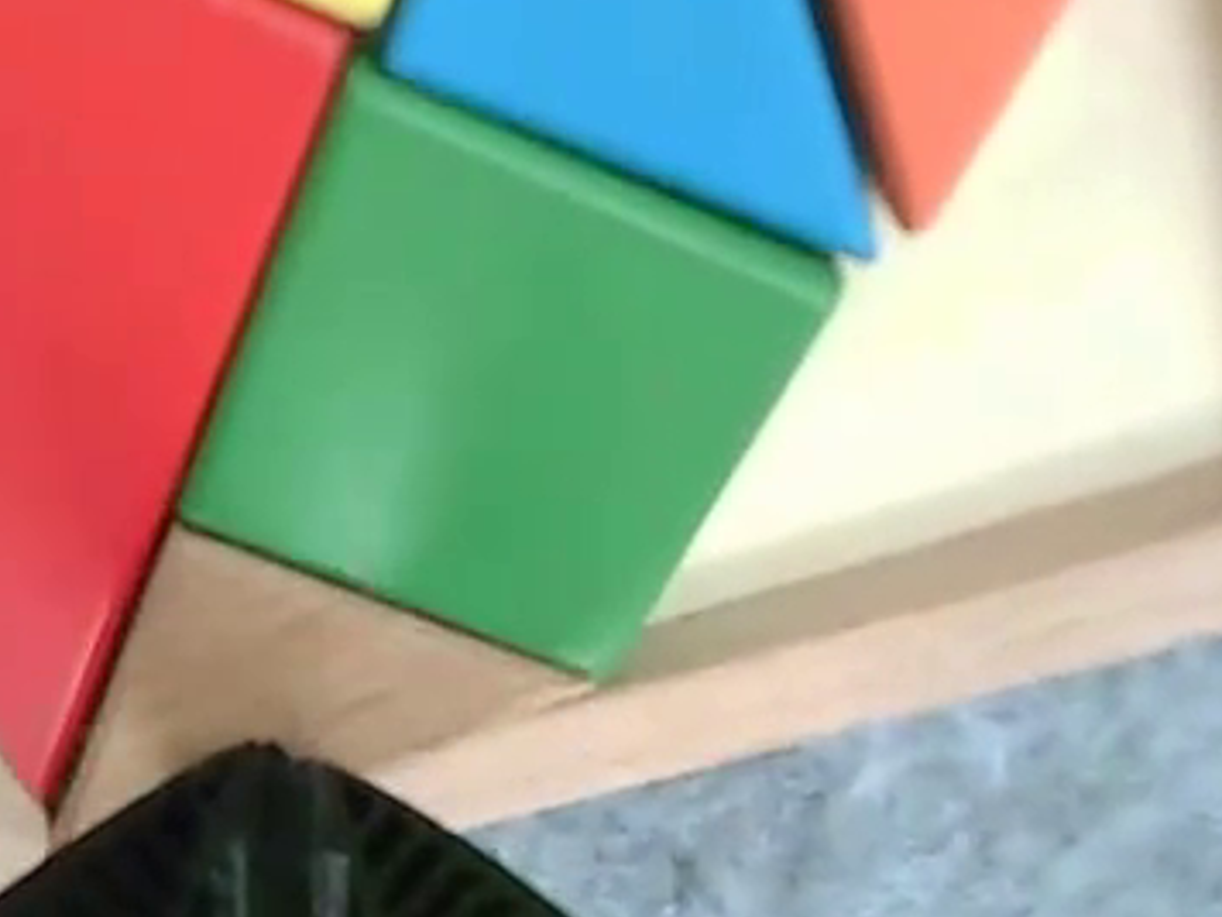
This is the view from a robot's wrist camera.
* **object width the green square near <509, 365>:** 3 centimeters
